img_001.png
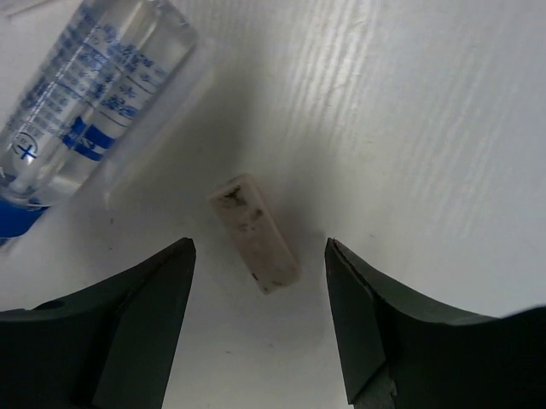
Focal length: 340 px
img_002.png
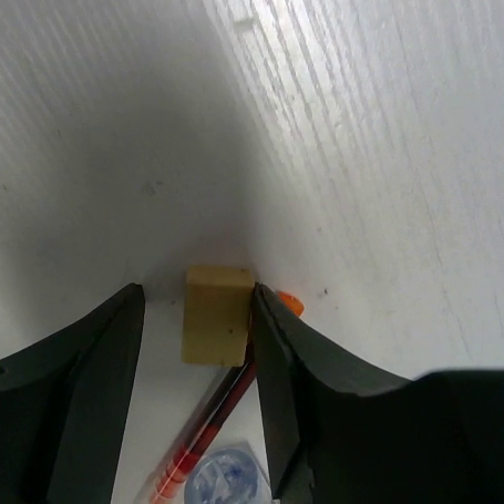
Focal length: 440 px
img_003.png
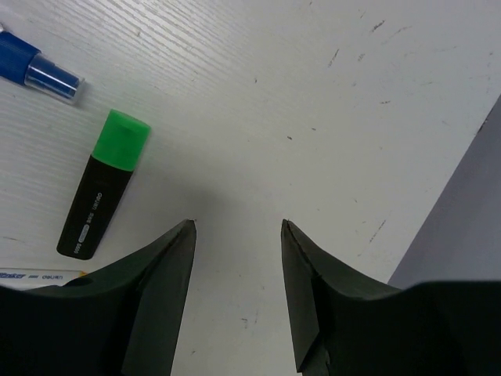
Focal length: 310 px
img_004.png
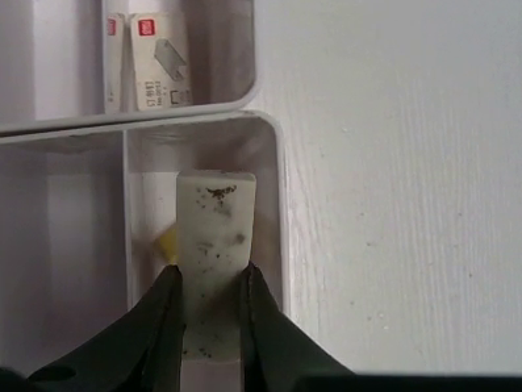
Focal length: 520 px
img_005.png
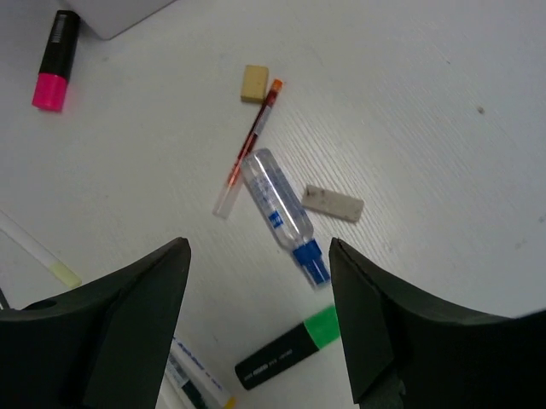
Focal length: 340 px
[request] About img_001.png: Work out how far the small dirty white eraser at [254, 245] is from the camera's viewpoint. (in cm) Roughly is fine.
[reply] From where the picture was taken, the small dirty white eraser at [254, 245] is about 15cm away.
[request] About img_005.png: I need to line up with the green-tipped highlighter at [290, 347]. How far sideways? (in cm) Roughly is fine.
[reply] In the left-right direction, the green-tipped highlighter at [290, 347] is displaced from the claw by 2cm right.
